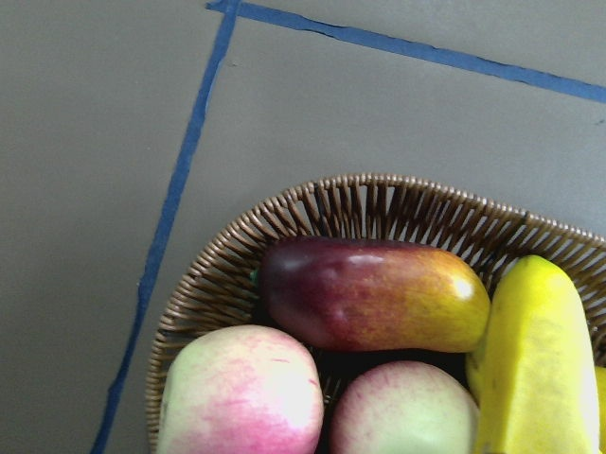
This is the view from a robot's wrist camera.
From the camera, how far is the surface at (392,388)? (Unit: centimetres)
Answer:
20.3 centimetres
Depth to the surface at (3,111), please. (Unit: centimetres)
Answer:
29.1 centimetres
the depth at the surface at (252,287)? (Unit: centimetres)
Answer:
25.9 centimetres
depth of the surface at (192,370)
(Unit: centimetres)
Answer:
19.4 centimetres
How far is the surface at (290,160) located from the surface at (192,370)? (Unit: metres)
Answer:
0.140 metres
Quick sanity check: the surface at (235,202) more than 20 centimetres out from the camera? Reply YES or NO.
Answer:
YES
